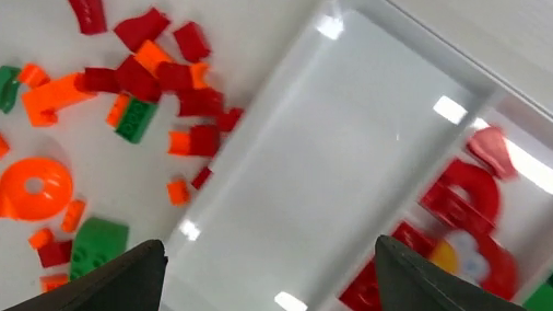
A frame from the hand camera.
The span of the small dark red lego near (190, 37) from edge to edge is 2 centimeters.
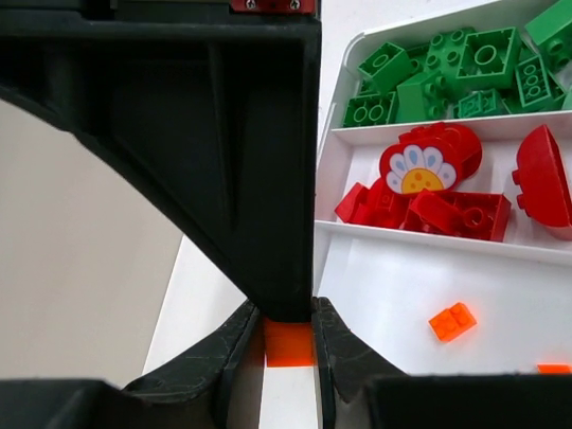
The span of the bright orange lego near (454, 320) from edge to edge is 2 centimeters.
